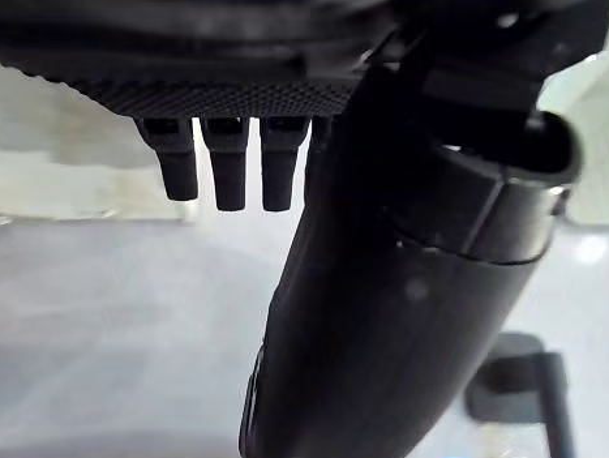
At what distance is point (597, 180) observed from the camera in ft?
1.123

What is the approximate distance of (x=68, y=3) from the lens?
1.73 inches

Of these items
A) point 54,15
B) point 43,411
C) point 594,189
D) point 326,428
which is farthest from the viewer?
point 594,189

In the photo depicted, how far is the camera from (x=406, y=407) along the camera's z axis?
0.064 m

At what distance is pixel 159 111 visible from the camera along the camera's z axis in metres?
0.080

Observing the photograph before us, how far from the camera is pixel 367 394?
6.3cm

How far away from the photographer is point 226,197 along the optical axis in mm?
164

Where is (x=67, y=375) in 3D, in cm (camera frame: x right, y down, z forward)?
(-16.7, 10.3, 26.8)

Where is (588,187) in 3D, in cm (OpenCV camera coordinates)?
(23.5, -3.4, 34.0)

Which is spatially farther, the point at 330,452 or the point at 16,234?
the point at 16,234

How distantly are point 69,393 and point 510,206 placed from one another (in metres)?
0.308

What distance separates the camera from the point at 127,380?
0.269 meters

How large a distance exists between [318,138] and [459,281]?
3.23 inches

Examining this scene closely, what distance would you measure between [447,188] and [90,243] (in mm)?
318

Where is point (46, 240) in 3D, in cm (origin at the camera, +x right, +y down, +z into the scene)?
(-20.5, 0.9, 30.4)

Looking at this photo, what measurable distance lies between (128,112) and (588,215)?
0.365 m

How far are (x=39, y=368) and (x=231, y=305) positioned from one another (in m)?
0.140

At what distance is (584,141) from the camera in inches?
14.10

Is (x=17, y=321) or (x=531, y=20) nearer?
(x=531, y=20)

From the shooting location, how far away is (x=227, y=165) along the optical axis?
0.147 meters

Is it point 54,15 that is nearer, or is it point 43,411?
point 54,15

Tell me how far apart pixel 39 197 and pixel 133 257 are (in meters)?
0.078

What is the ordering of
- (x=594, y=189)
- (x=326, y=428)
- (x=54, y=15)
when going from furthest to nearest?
(x=594, y=189)
(x=326, y=428)
(x=54, y=15)
